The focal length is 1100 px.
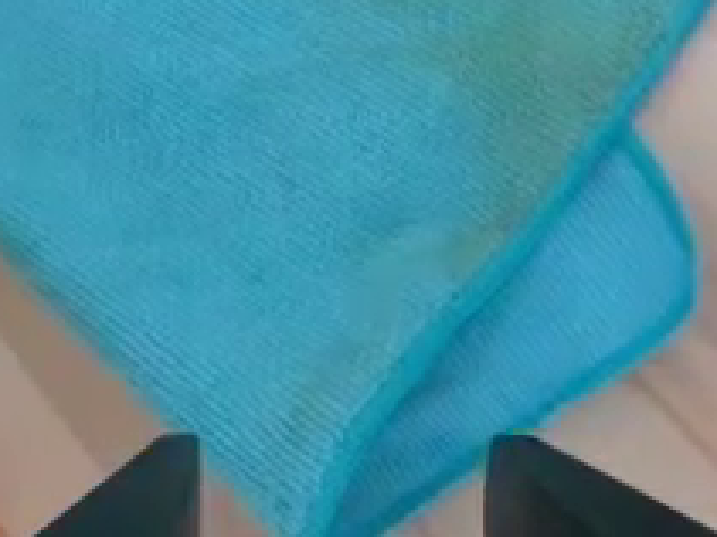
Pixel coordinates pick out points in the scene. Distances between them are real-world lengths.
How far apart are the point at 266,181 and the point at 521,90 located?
6.2 cm

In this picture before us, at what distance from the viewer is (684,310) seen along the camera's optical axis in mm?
249

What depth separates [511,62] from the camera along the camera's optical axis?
25.7 cm

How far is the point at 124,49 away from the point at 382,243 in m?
0.079

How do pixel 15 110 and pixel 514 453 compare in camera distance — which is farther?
pixel 15 110

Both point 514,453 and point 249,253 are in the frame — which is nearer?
point 514,453

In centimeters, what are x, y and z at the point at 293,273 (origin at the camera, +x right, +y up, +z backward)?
(-1.6, -0.1, -25.6)

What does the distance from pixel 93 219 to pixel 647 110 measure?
5.15 inches

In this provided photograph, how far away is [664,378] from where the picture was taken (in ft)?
0.822

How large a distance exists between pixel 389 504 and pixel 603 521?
174 millimetres

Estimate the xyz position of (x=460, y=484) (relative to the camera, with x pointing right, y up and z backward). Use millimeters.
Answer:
(22, -50, -257)

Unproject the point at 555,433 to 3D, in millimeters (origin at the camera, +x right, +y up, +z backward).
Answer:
(43, -37, -254)

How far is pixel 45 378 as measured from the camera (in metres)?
0.274

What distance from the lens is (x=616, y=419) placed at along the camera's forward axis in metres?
0.252

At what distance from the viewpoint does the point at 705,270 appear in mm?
250

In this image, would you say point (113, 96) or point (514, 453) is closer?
point (514, 453)

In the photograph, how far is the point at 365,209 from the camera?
0.256 m

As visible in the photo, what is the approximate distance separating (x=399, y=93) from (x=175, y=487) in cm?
18.1

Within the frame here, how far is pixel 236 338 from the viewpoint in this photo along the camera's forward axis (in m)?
0.255

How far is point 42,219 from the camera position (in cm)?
26.6

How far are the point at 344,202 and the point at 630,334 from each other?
7.0 centimetres
